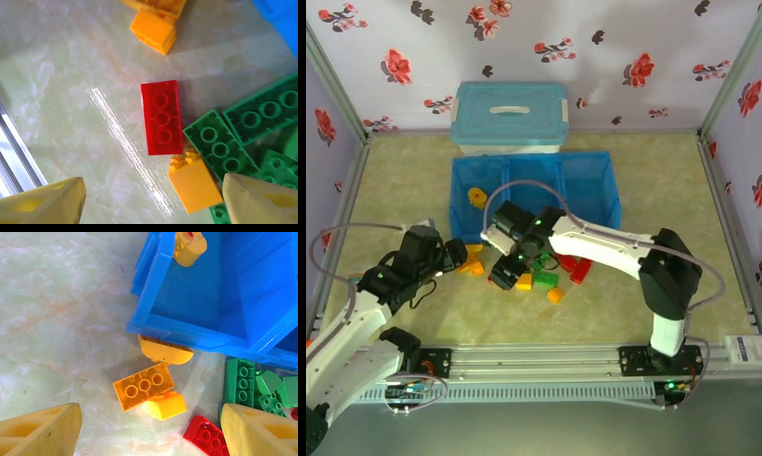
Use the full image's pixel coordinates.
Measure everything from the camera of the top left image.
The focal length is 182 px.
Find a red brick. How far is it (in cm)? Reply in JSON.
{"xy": [161, 117], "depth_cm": 16.0}
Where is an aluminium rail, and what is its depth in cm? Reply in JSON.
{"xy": [14, 158], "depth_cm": 22.3}
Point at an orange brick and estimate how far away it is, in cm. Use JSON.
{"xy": [195, 187], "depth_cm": 14.7}
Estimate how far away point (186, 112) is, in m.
0.175
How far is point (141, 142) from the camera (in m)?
0.188
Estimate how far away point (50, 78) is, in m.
0.202
